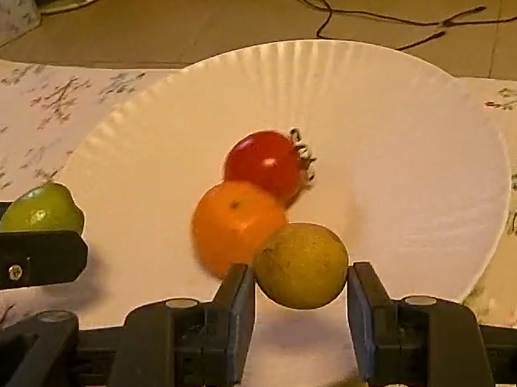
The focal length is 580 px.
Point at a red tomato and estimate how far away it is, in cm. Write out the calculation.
Location: (265, 158)
Opposite edges: (235, 144), (309, 177)
Size in pixels = √((309 − 235)² + (177 − 144)²) = 81 px
Real size ≈ 3.8 cm
Distance from the camera = focal length × real size / size in pixels = 580 × 3.8 / 81 = 27.2 cm
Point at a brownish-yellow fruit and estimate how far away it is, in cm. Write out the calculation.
Location: (301, 266)
Opposite edges: (271, 300), (336, 235)
Size in pixels = √((336 − 271)² + (300 − 235)²) = 92 px
Real size ≈ 2.4 cm
Distance from the camera = focal length × real size / size in pixels = 580 × 2.4 / 92 = 15.1 cm
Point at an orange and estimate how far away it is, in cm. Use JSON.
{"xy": [231, 225], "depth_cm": 23.4}
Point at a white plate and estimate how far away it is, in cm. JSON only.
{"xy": [404, 158], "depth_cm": 26.8}
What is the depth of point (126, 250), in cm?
25.3
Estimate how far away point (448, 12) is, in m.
1.037
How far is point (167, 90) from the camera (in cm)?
31.3
